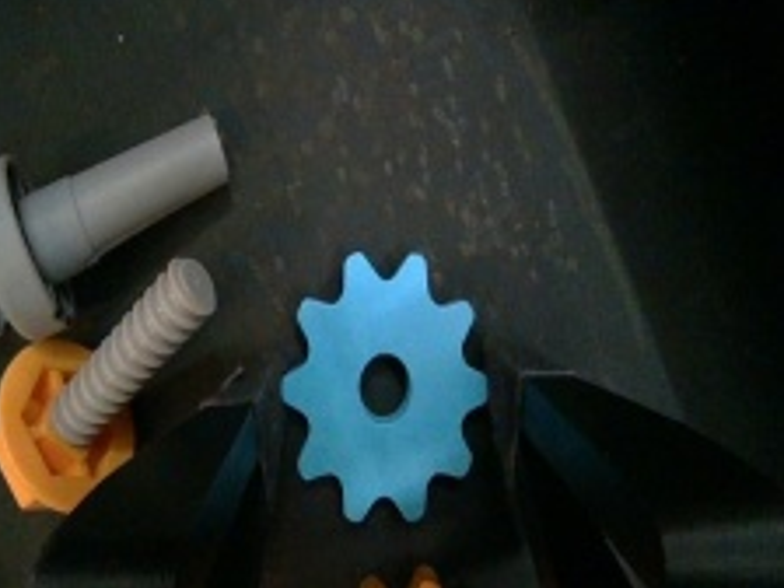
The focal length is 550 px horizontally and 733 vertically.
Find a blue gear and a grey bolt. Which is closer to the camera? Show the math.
Blue gear: at (397, 456), depth ~ 13.7 cm
Grey bolt: at (176, 302), depth ~ 10.7 cm
Comparison: 10.7 < 13.7
Closer to the camera: grey bolt
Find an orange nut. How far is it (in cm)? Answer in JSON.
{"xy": [36, 467], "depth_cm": 11.6}
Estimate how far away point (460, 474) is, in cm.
13.8
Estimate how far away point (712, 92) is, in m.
0.146
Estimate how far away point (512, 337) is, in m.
0.144
